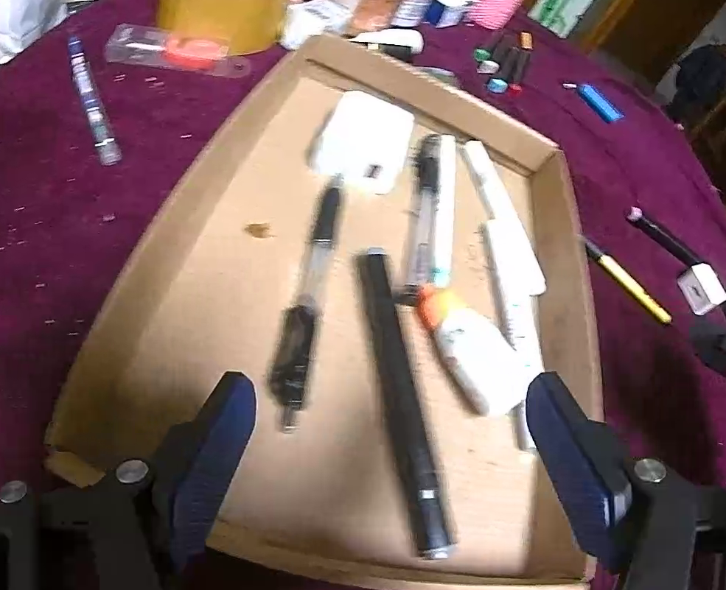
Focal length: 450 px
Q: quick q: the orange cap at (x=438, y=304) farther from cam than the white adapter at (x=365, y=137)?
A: no
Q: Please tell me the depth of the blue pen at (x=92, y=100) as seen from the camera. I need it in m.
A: It's 0.210m away.
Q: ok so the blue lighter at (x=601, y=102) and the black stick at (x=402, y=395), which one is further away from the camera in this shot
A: The more distant is the blue lighter.
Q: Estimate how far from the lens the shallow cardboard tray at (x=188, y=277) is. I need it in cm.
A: Roughly 19.4cm.
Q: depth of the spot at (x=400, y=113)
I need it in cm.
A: Approximately 27.0cm.
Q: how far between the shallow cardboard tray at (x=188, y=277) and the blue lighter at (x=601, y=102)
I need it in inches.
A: It comes to 23.2in.
